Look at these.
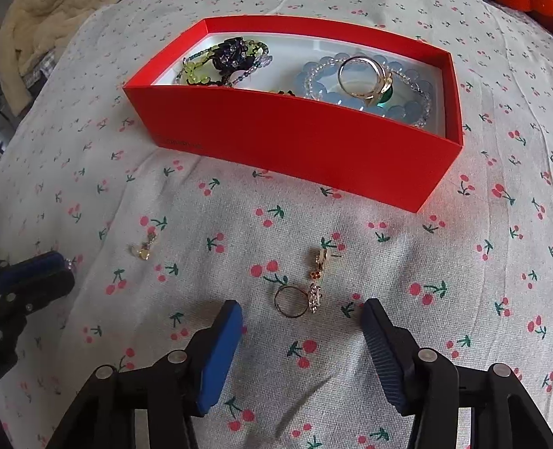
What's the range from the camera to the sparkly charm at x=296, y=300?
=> 11.8 cm.
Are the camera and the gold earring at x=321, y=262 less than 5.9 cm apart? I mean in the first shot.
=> Nope.
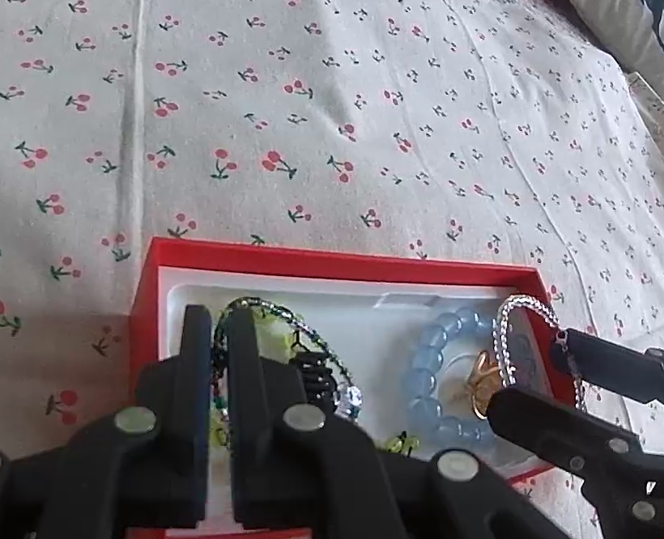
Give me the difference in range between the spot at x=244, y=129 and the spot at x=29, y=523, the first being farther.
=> 18.5 cm.
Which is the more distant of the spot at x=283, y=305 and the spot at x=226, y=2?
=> The spot at x=226, y=2.
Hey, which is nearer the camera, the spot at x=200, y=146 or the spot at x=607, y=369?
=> The spot at x=607, y=369.
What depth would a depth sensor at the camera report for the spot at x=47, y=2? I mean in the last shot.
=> 22.7 cm.
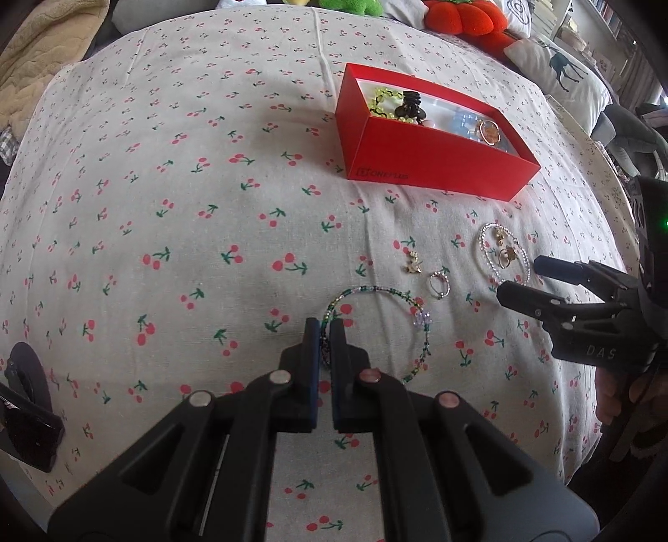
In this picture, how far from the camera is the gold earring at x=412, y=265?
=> 15.6 cm.
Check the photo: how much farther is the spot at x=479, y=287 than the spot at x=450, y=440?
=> 11.2 cm.
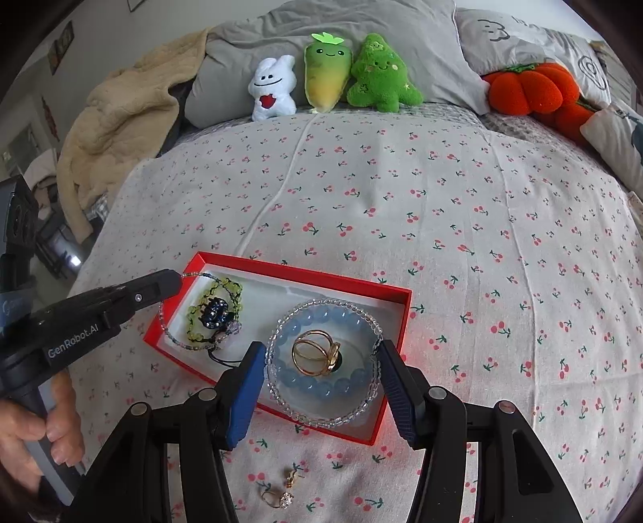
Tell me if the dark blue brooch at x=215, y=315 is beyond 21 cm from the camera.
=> Nope.
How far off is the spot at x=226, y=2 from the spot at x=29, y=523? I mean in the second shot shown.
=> 31.6 cm.
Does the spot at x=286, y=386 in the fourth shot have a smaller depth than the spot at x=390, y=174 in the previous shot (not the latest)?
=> Yep.
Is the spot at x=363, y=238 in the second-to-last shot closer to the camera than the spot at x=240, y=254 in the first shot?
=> Nope.
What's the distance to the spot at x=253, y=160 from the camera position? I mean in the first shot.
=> 14.5 cm.
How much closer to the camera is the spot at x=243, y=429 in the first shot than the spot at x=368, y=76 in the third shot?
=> 8.8 cm.
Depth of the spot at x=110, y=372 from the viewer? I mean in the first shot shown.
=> 6.4 cm.
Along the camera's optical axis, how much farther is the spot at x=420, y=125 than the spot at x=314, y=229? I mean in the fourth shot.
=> 5.7 cm.
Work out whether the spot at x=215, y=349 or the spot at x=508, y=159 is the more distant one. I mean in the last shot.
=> The spot at x=508, y=159.
